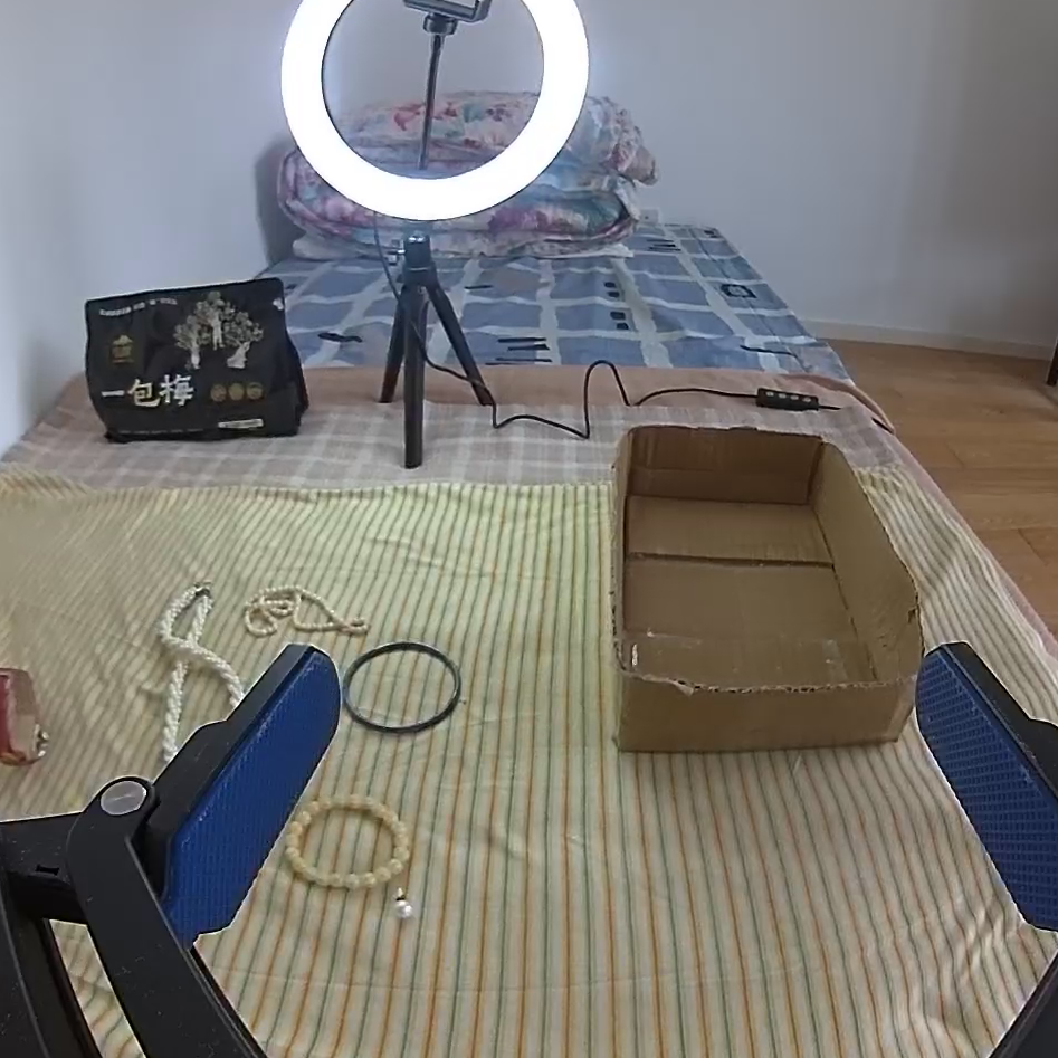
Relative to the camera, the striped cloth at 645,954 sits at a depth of 9.5 inches.
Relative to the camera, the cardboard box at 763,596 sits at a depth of 17.9 inches.
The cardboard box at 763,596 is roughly 7.6 inches across.
